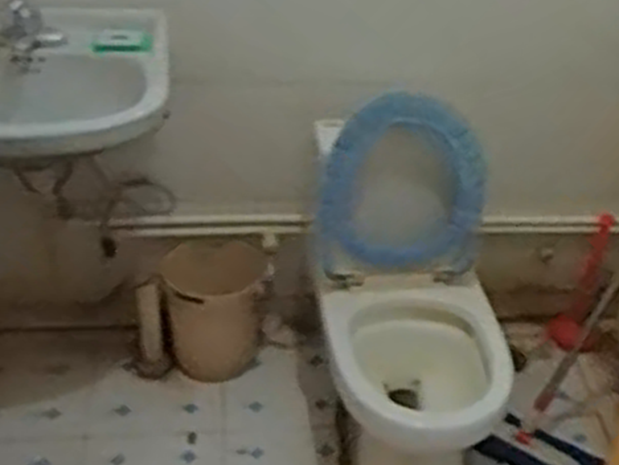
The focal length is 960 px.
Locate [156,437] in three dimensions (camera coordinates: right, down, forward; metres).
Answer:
(-0.340, 0.462, 2.190)

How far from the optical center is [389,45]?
2.116 metres

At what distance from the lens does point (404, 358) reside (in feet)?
6.525

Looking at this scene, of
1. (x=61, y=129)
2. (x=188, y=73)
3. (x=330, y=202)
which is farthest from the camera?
(x=188, y=73)

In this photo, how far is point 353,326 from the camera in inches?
78.44

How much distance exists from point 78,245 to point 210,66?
0.515 m

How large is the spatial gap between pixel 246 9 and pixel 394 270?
64.2 centimetres

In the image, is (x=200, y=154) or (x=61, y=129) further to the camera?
(x=200, y=154)

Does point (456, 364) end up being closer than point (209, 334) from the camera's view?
Yes

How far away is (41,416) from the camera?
218.8cm

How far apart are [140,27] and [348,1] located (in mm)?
439

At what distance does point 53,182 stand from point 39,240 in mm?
165

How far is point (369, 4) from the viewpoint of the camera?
207.8cm

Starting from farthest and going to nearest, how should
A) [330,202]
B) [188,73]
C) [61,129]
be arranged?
[188,73], [330,202], [61,129]

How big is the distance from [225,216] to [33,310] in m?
0.504

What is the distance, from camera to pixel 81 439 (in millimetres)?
2170

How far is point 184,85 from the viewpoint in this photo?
2153mm

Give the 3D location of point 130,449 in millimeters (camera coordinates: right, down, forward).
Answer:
(-393, 480, 2157)

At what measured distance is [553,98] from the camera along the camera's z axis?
2133 mm

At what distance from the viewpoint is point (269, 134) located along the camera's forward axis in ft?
7.212

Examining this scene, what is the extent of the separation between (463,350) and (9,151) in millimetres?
953

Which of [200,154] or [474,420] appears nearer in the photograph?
[474,420]

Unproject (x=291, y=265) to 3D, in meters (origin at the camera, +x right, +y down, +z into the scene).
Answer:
(-0.041, 0.081, 2.336)
